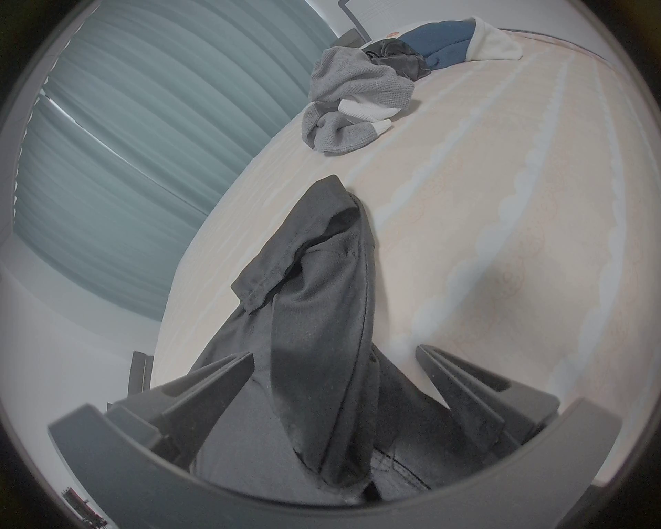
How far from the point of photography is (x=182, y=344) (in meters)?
0.313

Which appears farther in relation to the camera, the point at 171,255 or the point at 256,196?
the point at 171,255

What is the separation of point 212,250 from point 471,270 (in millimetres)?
542

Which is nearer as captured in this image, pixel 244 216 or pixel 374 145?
pixel 374 145

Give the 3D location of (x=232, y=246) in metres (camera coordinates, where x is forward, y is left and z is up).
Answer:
(0.330, 0.197, 0.037)

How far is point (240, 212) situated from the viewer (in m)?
0.413

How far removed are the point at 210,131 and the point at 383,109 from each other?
4.440 ft

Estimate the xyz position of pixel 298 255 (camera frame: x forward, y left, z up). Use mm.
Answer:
(142, 25, 7)

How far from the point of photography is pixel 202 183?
1105 millimetres

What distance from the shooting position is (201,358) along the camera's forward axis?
0.619 ft

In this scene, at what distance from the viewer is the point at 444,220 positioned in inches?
4.05

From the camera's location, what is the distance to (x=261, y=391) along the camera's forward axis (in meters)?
0.123

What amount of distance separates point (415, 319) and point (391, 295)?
0.020 m

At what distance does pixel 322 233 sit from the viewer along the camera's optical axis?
136mm

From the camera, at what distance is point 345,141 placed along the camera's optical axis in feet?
0.701

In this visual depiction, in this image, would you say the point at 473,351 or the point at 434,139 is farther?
the point at 434,139

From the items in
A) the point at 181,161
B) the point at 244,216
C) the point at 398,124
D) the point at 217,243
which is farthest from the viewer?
the point at 181,161

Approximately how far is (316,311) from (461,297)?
87 millimetres

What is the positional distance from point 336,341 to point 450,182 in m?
0.137

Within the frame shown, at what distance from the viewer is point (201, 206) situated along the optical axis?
1203 mm

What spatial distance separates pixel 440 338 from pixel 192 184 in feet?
5.293

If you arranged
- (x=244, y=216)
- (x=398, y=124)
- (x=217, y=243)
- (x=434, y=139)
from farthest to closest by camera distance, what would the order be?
(x=217, y=243)
(x=244, y=216)
(x=398, y=124)
(x=434, y=139)

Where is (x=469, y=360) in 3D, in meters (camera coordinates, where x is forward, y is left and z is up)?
(0.066, -0.067, -0.046)
